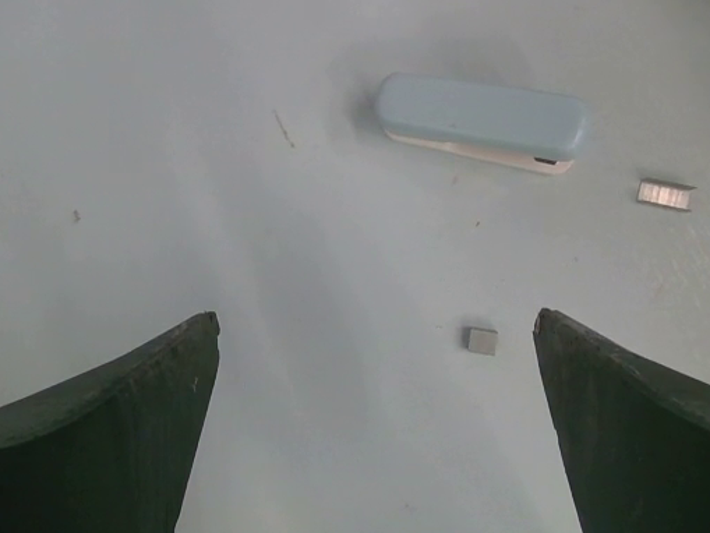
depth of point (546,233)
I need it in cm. About 29.6 cm.
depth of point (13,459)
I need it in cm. About 7.0 cm.
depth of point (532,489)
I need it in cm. About 30.1 cm.
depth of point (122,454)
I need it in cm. About 9.7 cm.
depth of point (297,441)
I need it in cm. About 32.2 cm.
